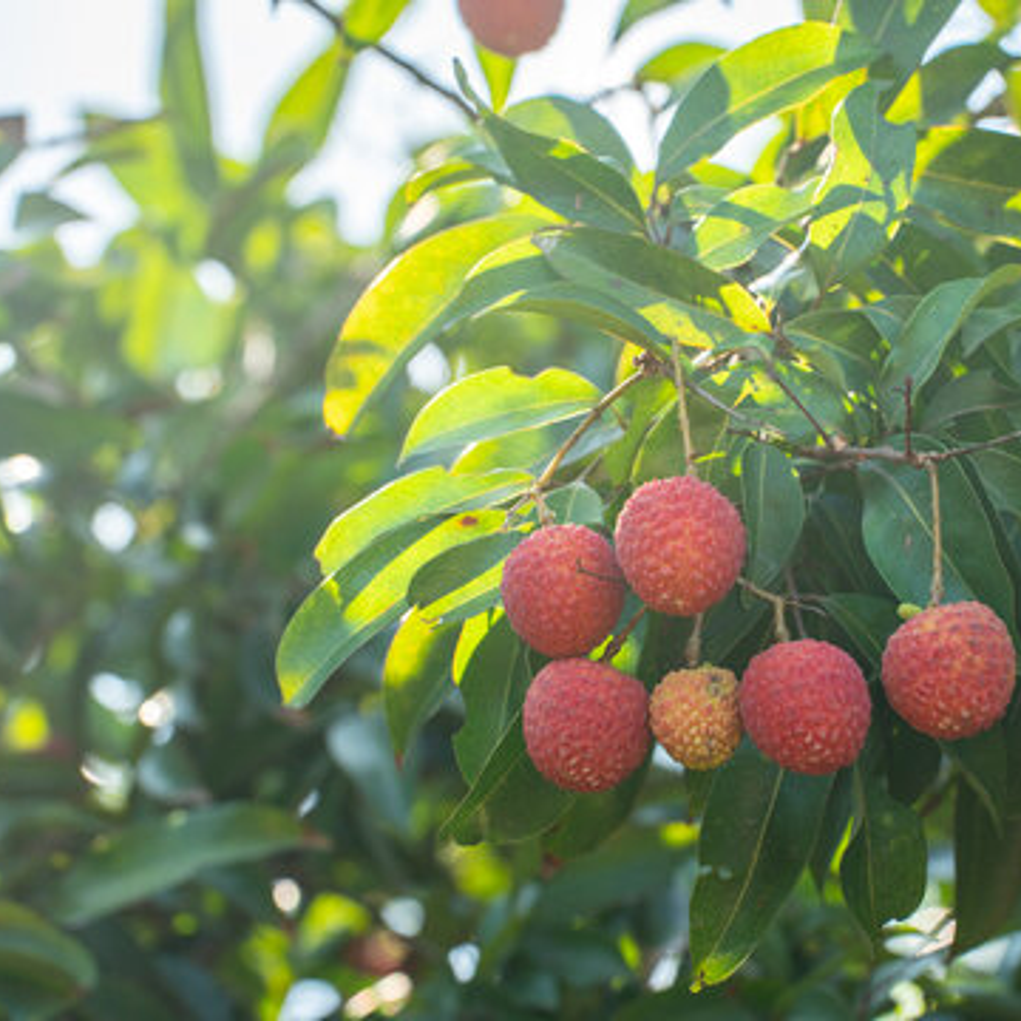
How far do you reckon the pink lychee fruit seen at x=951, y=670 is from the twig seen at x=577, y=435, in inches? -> Approximately 4.2 in
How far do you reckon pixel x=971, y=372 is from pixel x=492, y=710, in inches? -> Approximately 6.0 in
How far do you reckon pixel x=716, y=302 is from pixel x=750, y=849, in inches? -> Approximately 5.5 in
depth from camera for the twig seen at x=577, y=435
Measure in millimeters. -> Approximately 529 mm
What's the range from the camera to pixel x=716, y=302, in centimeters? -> Approximately 54.6 cm
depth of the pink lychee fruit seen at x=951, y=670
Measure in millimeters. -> Approximately 495 mm
